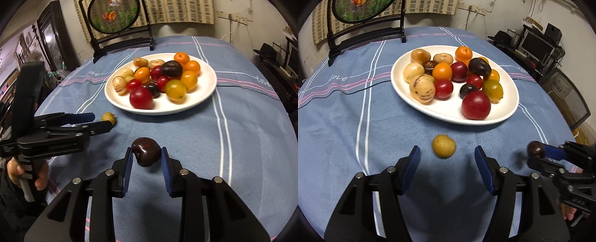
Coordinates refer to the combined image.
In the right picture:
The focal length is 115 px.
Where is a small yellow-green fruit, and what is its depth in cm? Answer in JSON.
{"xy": [444, 146], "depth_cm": 12.5}
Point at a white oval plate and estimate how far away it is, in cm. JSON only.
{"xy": [510, 111], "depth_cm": 16.0}
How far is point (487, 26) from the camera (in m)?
0.96
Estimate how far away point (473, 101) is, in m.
0.14
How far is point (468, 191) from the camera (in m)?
0.11
